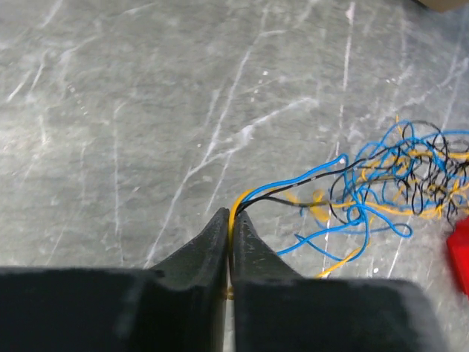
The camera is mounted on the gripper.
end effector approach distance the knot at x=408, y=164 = 19 cm
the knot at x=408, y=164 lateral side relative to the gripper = right
